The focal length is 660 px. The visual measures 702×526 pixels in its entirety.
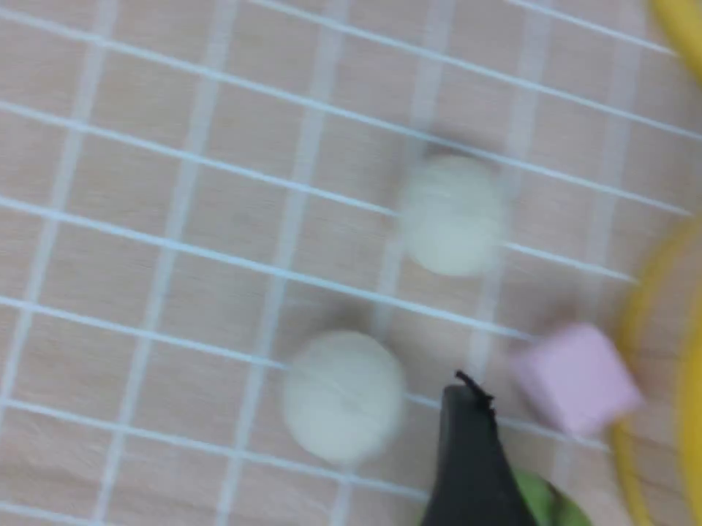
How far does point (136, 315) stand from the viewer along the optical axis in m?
0.280

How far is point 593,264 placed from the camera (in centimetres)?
31.7

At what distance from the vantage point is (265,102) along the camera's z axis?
0.300 meters

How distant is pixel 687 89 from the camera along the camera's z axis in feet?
1.106

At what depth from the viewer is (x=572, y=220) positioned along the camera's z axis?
318mm

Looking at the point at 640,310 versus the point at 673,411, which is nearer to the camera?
the point at 673,411

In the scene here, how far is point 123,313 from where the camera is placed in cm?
27.9

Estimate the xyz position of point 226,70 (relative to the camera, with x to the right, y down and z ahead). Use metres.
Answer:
(-0.056, -0.087, 0.298)

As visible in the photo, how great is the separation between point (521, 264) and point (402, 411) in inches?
3.50

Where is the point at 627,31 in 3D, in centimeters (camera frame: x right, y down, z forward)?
(13.9, -11.7, 33.5)

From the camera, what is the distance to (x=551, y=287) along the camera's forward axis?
31.2 cm

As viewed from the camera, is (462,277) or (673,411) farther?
(462,277)

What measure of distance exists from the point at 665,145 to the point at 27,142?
0.297 m

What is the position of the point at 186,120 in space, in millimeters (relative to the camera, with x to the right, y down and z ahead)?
(-73, -63, 293)

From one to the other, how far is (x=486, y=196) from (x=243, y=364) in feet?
0.417

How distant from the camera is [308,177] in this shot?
0.299 metres

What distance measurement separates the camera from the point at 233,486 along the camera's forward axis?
0.278 meters

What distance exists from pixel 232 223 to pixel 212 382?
0.069 meters

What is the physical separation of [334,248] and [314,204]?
0.070 feet
